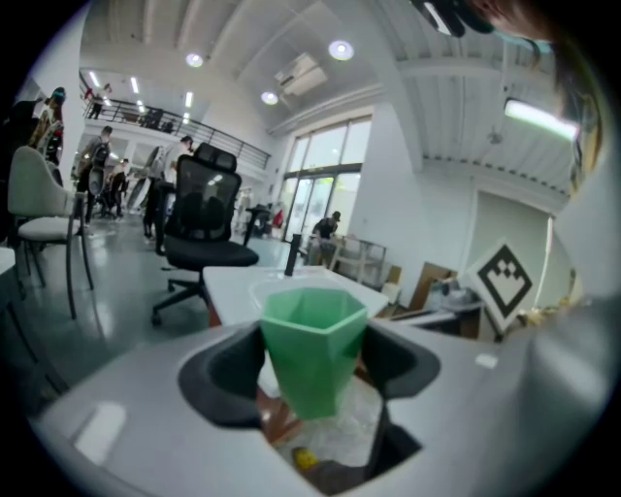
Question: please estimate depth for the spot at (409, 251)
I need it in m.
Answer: It's 2.387 metres away.

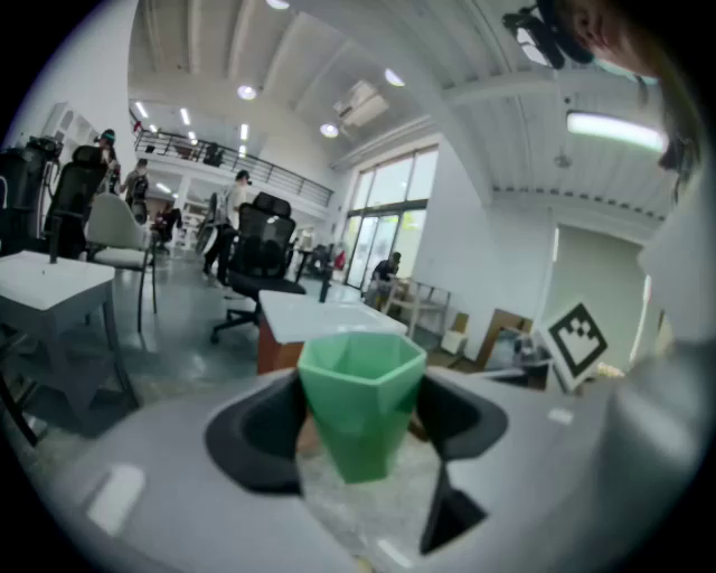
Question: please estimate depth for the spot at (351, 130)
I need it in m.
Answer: It's 4.391 metres away.

